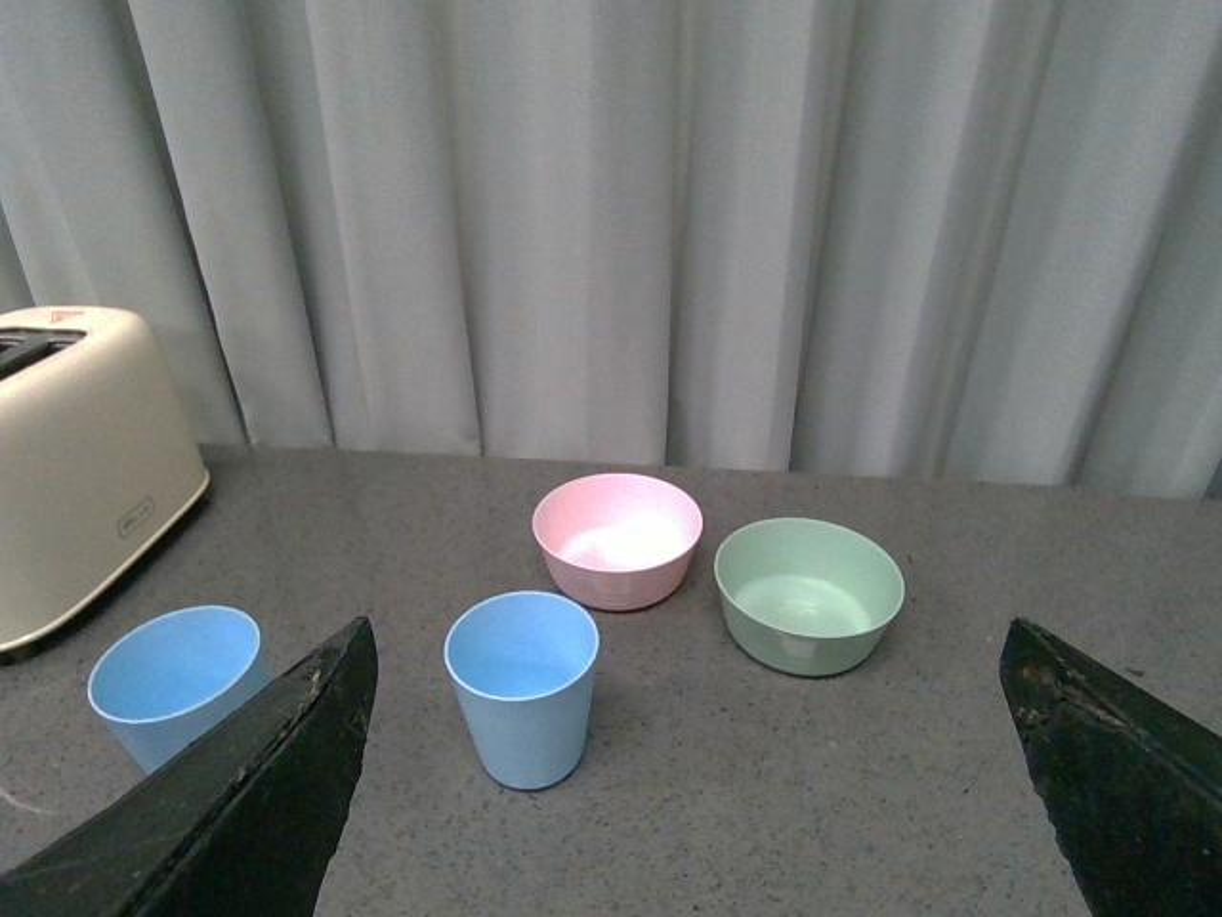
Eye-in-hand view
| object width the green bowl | 0.11 m |
